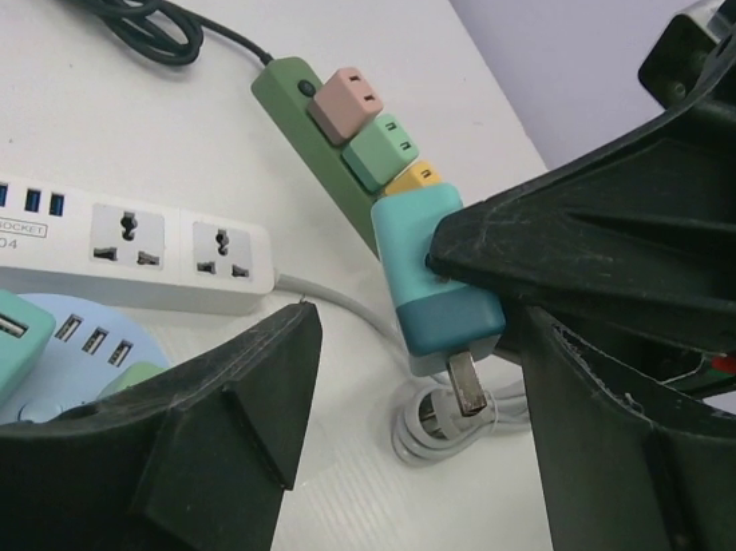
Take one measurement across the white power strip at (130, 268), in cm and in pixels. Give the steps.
Actual span ~ 5.4 cm
Edge pixels: (125, 306), (141, 203)
Span in pixels = sqrt((141 - 125)**2 + (306 - 203)**2) = 104 px
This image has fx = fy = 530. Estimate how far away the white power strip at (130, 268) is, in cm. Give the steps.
Depth = focal length * actual span / span in pixels = 530 * 5.4 / 104 = 27.5 cm
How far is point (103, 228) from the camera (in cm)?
25.7
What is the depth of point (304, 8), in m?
0.520
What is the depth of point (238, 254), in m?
0.304
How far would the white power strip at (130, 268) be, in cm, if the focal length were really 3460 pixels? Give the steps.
Depth = focal length * actual span / span in pixels = 3460 * 5.4 / 104 = 179.7 cm
